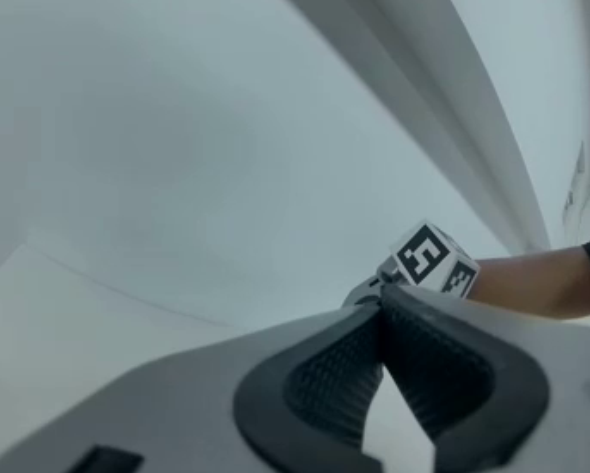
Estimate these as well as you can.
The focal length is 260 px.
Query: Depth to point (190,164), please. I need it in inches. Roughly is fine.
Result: 16
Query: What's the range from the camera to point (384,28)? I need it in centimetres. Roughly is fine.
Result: 41
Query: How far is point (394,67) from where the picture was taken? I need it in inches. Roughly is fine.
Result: 18
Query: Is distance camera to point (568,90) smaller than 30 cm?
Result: no
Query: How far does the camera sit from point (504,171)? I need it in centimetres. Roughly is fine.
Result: 69
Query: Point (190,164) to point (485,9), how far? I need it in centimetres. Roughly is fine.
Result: 64
